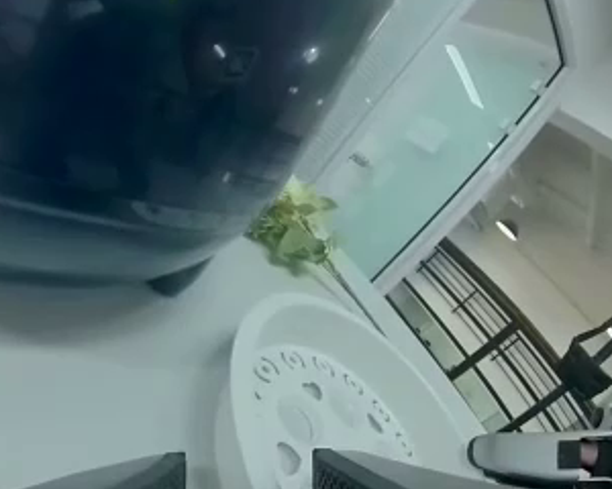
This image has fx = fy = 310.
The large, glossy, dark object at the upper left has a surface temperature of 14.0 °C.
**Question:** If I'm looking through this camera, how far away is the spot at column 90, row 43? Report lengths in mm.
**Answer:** 57mm

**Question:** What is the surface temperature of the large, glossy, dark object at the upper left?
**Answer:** 14.0 °C

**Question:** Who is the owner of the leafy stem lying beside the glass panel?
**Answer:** The owner of the leafy stem cannot be determined from the photograph.

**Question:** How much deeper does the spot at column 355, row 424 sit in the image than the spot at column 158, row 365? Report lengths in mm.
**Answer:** 50mm

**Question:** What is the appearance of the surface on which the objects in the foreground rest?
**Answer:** The objects rest on a smooth, white surface.

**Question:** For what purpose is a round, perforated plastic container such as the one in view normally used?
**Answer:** It is normally used to hold items, such as washed food, while allowing water to drain away.

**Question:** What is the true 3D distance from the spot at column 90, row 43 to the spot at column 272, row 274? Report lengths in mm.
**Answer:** 270mm

